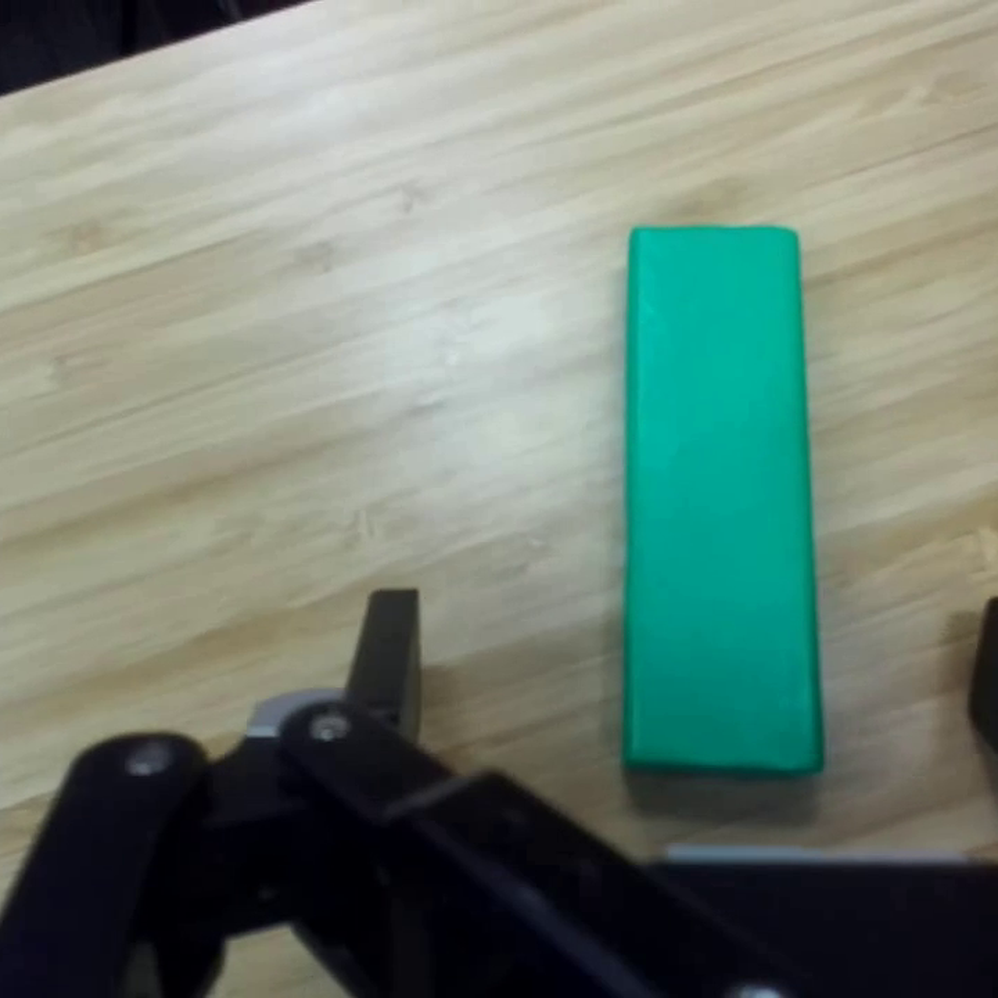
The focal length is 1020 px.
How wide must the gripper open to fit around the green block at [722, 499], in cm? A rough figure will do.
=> About 3 centimeters, judging by the image.
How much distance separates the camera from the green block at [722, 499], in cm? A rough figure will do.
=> Close to 16 centimeters.
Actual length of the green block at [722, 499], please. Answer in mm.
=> Probably 89 millimeters.
